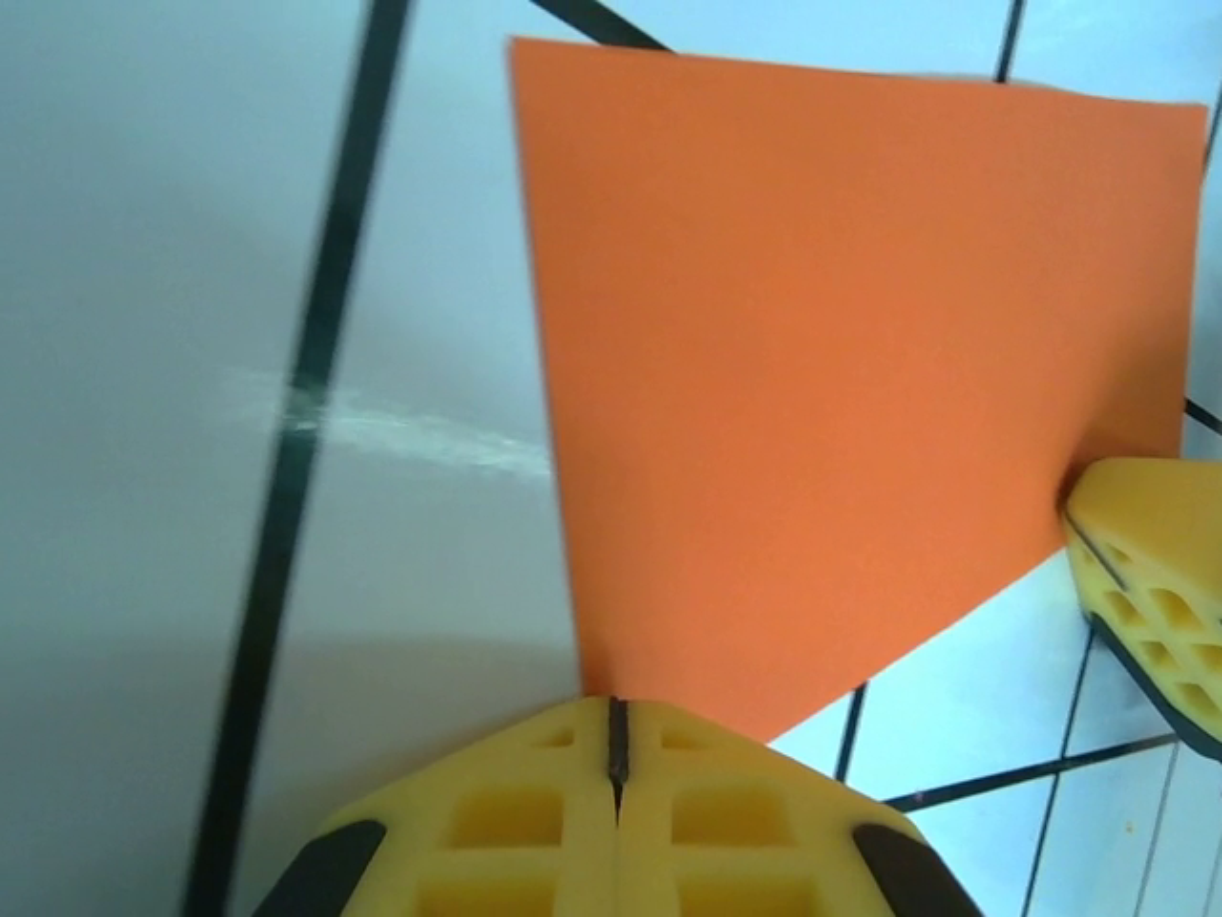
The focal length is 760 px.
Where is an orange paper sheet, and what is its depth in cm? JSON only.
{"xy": [850, 306], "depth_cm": 11.2}
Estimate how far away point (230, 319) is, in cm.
6.4
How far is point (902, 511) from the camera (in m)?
0.129
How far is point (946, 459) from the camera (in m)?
0.135
